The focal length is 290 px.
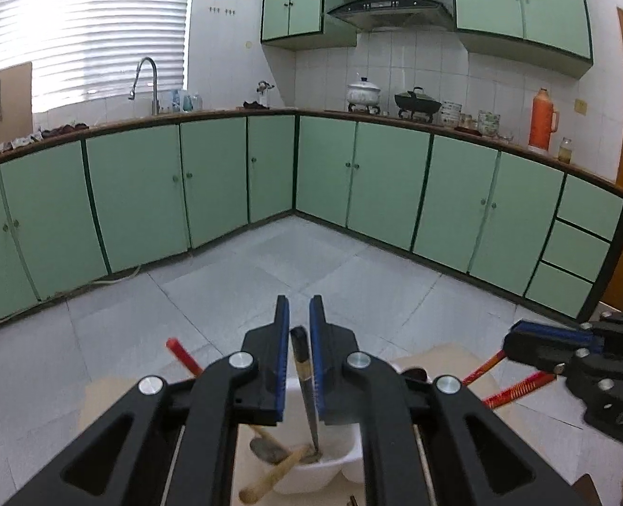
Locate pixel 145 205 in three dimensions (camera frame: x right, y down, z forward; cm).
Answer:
(-81.6, -22.8, 125.2)

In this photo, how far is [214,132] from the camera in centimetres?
140.5

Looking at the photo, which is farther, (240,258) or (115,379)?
(240,258)

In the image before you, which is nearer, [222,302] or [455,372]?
[455,372]

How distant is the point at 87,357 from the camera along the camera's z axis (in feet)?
2.722

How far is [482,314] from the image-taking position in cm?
124.8

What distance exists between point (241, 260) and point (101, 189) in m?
0.842

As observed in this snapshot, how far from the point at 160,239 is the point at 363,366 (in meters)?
1.538

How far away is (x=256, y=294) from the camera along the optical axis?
1.330 metres

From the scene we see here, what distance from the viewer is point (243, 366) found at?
0.257 ft

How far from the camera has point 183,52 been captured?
1.506 m

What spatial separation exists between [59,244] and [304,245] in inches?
54.65

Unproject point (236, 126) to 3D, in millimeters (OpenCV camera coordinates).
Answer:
(-424, -721, 1513)

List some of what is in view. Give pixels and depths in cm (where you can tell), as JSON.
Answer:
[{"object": "metal spoon", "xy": [266, 450], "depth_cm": 15.8}, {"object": "wooden handle", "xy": [277, 473]}, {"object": "dark-handled utensil", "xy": [302, 379]}, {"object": "white divided holder", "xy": [334, 464], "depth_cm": 16.1}, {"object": "grey tiled floor", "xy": [296, 256], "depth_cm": 167.0}, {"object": "red chopstick", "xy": [183, 355]}]

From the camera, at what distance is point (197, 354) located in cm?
97.1

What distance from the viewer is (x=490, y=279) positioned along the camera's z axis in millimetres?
1376

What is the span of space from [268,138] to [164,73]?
881 mm

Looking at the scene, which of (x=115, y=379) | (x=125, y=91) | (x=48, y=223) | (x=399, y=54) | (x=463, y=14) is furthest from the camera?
(x=399, y=54)
